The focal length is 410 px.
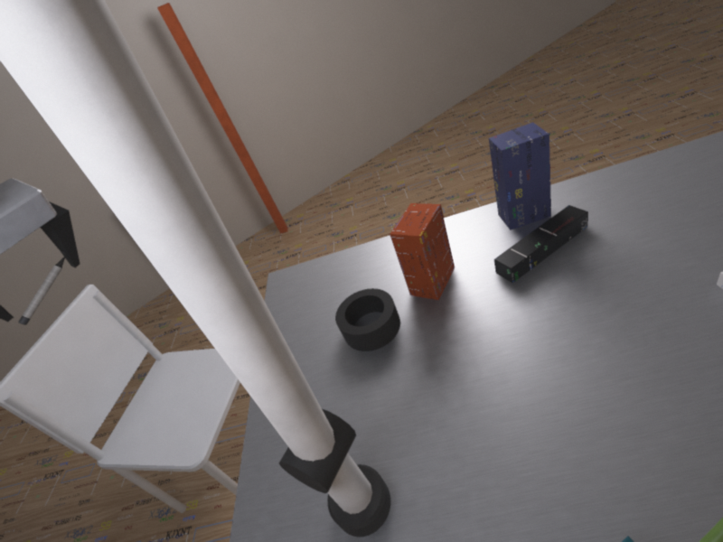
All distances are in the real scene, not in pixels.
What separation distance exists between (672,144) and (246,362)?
283.7 cm

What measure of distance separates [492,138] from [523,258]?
0.24 metres

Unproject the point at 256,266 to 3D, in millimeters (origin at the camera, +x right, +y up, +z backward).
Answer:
(-699, 33, -2735)

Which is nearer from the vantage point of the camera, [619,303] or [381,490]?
[381,490]

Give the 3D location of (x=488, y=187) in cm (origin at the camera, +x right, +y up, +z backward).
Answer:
(79.2, 52.1, -257.1)

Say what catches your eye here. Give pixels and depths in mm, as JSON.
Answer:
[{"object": "box", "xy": [540, 243], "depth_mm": 755}, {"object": "pen", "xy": [42, 293], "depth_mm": 525}]

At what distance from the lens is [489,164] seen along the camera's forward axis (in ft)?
9.06

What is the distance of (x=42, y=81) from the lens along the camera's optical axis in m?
0.16

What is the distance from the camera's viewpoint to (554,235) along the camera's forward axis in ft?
2.49

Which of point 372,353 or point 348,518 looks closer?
point 348,518

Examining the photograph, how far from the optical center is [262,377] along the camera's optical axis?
0.31 metres

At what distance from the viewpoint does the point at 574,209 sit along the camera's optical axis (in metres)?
0.80

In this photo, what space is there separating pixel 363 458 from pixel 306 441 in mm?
244

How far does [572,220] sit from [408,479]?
546 mm

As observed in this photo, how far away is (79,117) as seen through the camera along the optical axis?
16.9 centimetres

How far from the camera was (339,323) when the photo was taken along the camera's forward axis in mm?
748

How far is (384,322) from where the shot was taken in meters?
0.72

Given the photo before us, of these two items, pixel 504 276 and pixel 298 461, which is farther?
pixel 504 276
